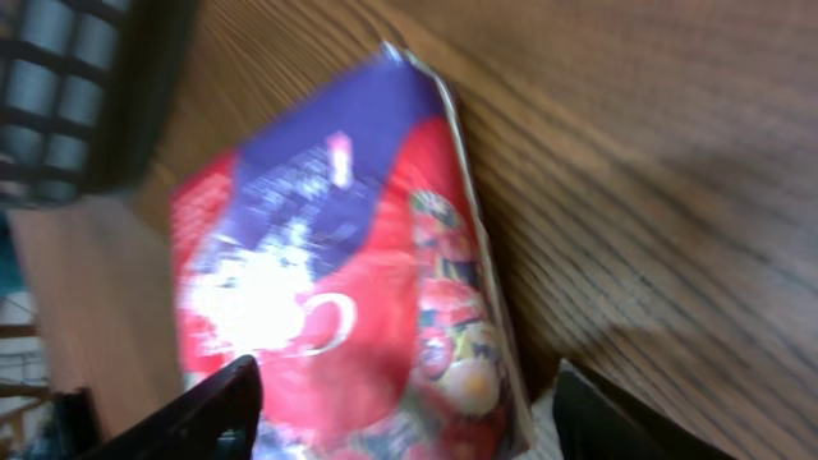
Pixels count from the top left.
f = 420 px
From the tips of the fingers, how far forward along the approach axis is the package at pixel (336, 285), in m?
~0.023 meters

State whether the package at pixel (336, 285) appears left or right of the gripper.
left

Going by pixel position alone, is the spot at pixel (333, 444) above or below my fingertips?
below

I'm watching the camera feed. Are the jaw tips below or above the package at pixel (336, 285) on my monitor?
below

